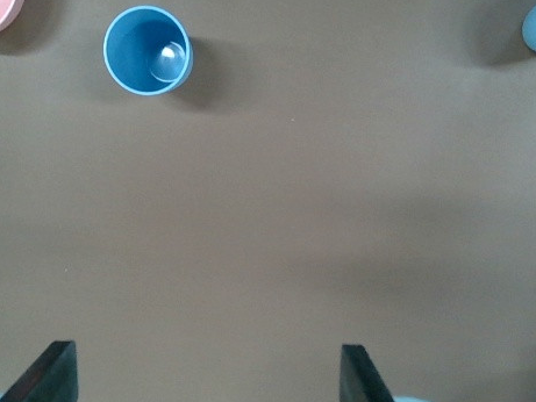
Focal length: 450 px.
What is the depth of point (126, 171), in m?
0.54
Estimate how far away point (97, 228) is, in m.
0.55
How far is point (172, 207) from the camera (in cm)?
54.6
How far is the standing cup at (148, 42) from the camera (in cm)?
45.5
